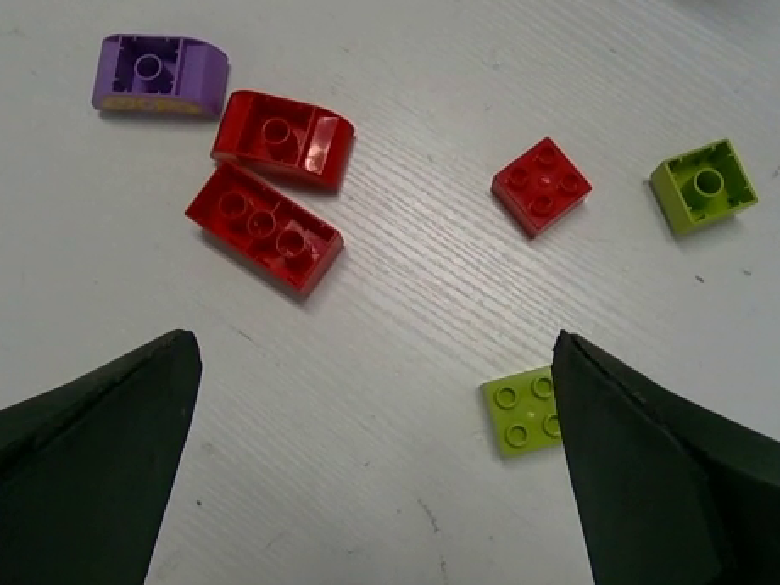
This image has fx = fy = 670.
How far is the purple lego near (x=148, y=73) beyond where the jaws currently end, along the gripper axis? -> roughly 197 mm
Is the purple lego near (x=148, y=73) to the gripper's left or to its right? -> left
